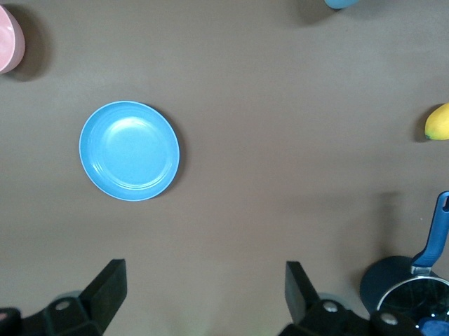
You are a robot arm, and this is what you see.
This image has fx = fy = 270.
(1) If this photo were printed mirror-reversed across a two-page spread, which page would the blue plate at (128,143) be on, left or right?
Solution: Right
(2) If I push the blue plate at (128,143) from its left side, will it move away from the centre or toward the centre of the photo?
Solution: Toward the centre
